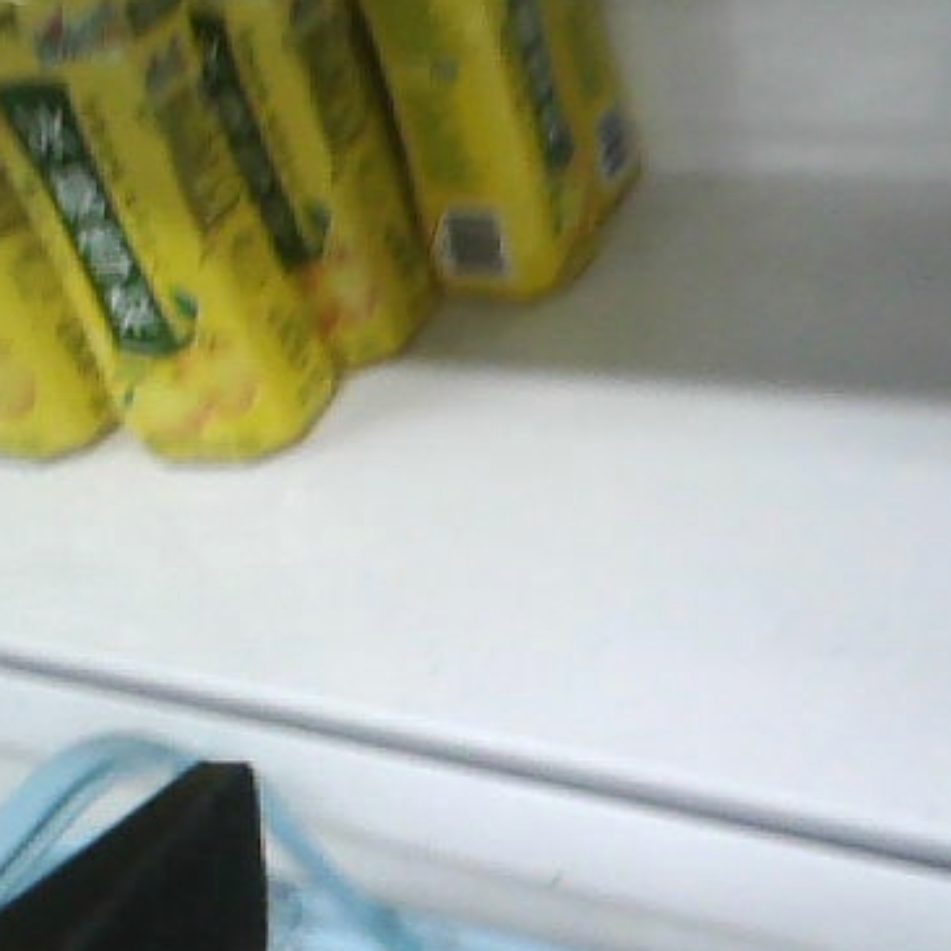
When listing objects in order starting from the image's right edge, does the handle come before or after the gripper? Return JSON.
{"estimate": "after"}

Is a right pan the correct fix for the handle being off-centre? Return JSON.
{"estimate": "no"}

